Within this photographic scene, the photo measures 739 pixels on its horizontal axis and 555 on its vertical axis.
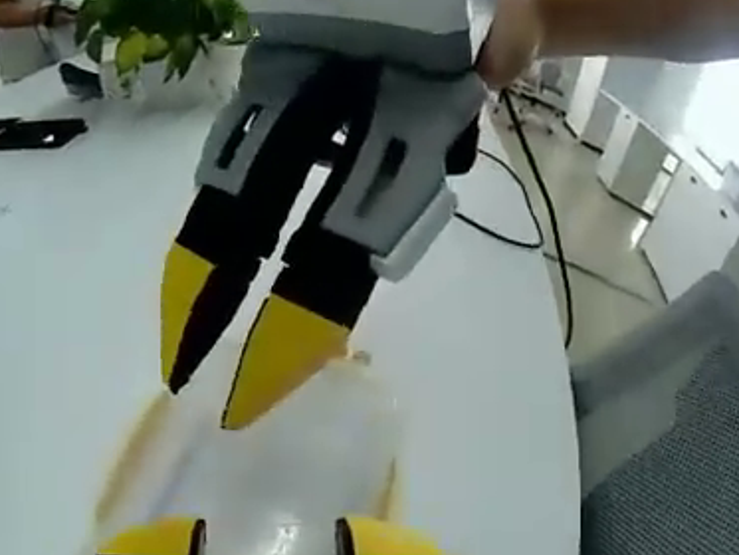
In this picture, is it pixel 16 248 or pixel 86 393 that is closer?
pixel 86 393

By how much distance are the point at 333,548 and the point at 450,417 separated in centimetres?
12.2

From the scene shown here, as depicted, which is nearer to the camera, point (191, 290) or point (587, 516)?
point (191, 290)

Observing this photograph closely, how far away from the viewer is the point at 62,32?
0.877 m

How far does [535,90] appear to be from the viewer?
422.3 centimetres

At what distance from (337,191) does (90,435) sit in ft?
0.695

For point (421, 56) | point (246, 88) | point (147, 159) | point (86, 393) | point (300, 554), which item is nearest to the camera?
point (421, 56)

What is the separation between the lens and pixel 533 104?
4402 millimetres

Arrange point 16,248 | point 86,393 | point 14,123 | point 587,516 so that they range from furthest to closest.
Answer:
point 14,123 > point 16,248 > point 587,516 > point 86,393

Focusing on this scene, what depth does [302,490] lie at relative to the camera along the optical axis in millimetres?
214

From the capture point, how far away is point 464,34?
0.312 feet

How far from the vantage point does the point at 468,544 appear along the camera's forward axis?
211 mm

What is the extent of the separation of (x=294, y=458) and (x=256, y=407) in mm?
129

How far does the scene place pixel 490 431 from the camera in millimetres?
277

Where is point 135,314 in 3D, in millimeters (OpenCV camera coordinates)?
(-173, 25, 278)

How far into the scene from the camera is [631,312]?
6.608 ft

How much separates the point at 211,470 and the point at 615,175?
3.806 metres

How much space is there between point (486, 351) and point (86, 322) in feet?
1.040

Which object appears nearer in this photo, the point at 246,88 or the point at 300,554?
the point at 246,88

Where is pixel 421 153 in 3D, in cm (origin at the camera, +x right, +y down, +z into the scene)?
(1.6, -3.5, 11.7)

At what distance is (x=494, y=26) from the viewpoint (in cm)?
12.4

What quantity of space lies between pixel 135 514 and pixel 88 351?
0.415ft

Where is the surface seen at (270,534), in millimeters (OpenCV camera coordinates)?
(-48, 137, 190)
